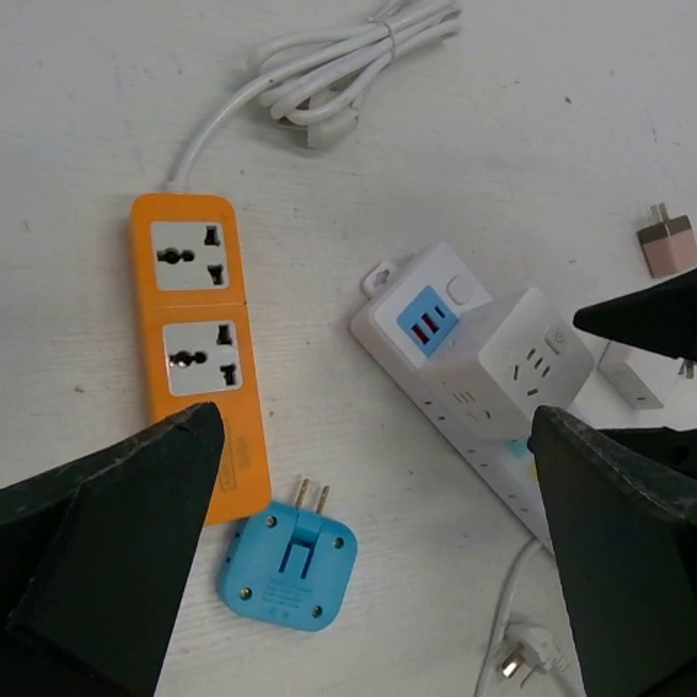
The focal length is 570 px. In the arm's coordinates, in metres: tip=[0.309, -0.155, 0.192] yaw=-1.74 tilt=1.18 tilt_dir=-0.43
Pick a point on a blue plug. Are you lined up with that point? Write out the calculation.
Blue plug: pixel (285, 574)
Spot straight below the gripper: (212, 448)
Gap right in the image ~ 0.037 m
Gap up in the image ~ -0.064 m
Image right, in the arm's axes = (cos(yaw), sin(yaw)) = (cos(-1.74), sin(-1.74)) = (-0.168, -0.986)
Image up, in the arm's axes = (-sin(yaw), cos(yaw)) = (0.986, -0.168)
Move = gap right * image right + gap up * image up = 0.037 * (-0.168, -0.986) + (-0.064) * (0.986, -0.168) = (-0.069, -0.026) m
Goal = tip + move = (0.309, -0.155) + (-0.069, -0.026) = (0.240, -0.181) m
Distance to move = sqrt((-0.069)**2 + (-0.026)**2) = 0.074 m
Lined up (within 0.02 m)? 0.074 >= 0.02, so no
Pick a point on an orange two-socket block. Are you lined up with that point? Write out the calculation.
Orange two-socket block: pixel (185, 233)
Spot straight below the gripper: (212, 448)
Gap right in the image ~ -0.028 m
Gap up in the image ~ 0.100 m
Image right, in the arm's axes = (cos(yaw), sin(yaw)) = (cos(-1.74), sin(-1.74)) = (-0.168, -0.986)
Image up, in the arm's axes = (-sin(yaw), cos(yaw)) = (0.986, -0.168)
Move = gap right * image right + gap up * image up = -0.028 * (-0.168, -0.986) + 0.100 * (0.986, -0.168) = (0.103, 0.011) m
Goal = tip + move = (0.309, -0.155) + (0.103, 0.011) = (0.412, -0.144) m
Distance to move = sqrt(0.103**2 + 0.011**2) = 0.104 m
Lined up (within 0.02 m)? 0.104 >= 0.02, so no
